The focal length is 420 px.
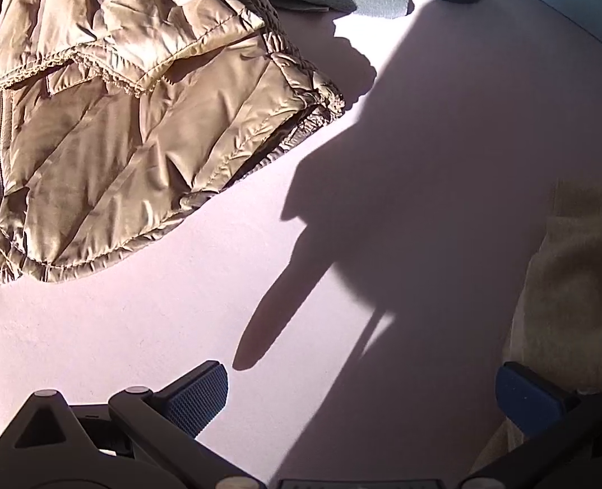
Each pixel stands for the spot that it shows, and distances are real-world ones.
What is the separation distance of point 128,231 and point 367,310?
0.348ft

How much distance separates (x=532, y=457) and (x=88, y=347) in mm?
169

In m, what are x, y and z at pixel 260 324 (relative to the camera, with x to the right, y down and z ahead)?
(-0.017, 0.033, 0.172)

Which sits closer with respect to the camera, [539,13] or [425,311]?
[425,311]

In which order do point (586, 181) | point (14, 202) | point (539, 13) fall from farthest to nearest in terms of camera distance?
point (539, 13), point (586, 181), point (14, 202)

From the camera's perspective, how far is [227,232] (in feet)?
0.61

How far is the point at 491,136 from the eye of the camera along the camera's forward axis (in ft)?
0.71

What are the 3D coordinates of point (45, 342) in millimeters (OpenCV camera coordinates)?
(-117, 42, 160)

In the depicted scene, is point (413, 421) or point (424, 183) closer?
point (413, 421)

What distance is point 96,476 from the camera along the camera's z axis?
5.8 centimetres

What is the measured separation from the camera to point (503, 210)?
0.655 feet

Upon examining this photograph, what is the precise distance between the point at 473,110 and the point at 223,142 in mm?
147

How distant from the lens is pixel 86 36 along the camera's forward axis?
0.524 feet

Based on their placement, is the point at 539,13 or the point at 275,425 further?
the point at 539,13

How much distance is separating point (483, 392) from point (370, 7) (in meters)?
0.24

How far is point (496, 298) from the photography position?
0.18 m

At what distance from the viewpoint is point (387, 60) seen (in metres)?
0.23

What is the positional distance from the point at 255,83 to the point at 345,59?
0.07m

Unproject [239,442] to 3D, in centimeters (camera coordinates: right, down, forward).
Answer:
(-2.7, 7.8, 15.3)

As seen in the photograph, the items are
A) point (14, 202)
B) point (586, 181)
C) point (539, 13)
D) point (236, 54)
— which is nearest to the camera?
point (14, 202)

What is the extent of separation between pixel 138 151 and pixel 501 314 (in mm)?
186

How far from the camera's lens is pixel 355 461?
15.2 centimetres

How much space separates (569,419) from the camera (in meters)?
0.07
